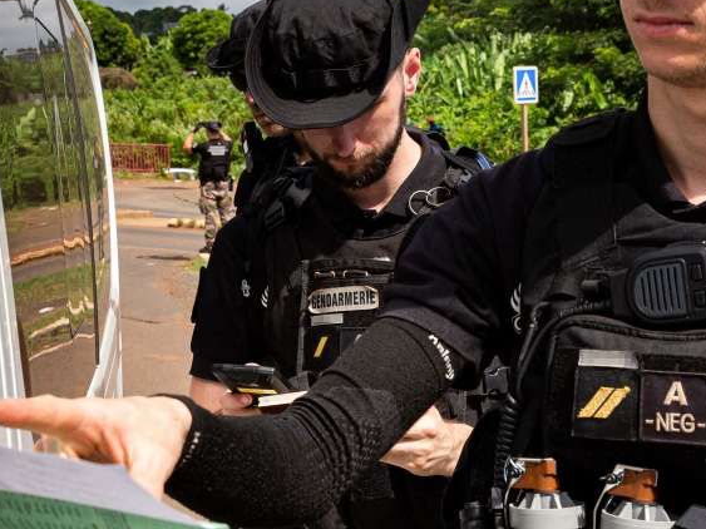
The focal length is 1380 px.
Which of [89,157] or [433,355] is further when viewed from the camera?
[89,157]

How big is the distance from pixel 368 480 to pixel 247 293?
0.60 metres

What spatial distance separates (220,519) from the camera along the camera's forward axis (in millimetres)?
1713

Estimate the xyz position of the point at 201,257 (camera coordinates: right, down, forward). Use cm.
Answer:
(-201, -9, 1811)

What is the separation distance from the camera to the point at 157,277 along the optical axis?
52.8ft

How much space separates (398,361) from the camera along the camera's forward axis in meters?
1.88

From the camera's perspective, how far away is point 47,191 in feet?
7.61

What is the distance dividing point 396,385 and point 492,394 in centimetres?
16

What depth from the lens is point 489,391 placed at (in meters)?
1.95

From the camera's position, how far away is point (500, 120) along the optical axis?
94.8 ft

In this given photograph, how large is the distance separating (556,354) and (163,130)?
41581mm

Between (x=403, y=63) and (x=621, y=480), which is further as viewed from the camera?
(x=403, y=63)

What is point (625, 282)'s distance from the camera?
176 cm

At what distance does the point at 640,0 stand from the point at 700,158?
0.23 metres

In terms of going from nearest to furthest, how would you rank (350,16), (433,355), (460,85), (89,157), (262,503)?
(262,503)
(433,355)
(350,16)
(89,157)
(460,85)

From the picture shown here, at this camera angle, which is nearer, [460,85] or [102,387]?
[102,387]

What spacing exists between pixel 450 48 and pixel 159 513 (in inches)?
1380

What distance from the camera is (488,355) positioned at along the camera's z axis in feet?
6.77

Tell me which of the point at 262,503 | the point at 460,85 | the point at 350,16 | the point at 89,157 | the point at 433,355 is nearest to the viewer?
the point at 262,503

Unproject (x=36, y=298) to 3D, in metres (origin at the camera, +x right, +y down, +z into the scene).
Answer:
(-0.47, 0.05, 2.02)

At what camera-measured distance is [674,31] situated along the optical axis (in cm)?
177

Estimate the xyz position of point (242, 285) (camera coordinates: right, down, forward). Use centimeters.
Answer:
(-25, 5, 307)

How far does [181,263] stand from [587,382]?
634 inches
